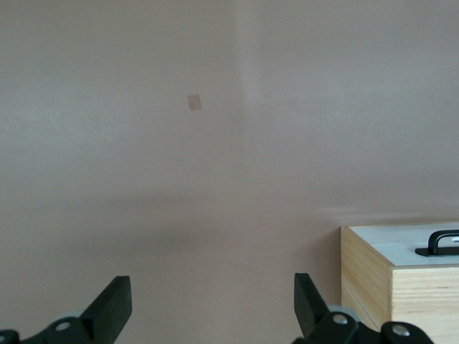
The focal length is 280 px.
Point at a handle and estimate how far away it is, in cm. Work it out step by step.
Location: (432, 250)
Edges: (436, 231), (437, 255)
Span in pixels = √((437 - 436)² + (255 - 231)²) = 24 px
Physical span ≈ 3.5 cm
Depth = focal length × physical span / span in pixels = 280 × 3.5 / 24 = 40.8 cm
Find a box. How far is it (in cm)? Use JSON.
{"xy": [391, 283], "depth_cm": 37.9}
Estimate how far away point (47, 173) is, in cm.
58.6
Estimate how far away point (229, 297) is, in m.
0.604
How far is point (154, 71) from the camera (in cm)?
55.4
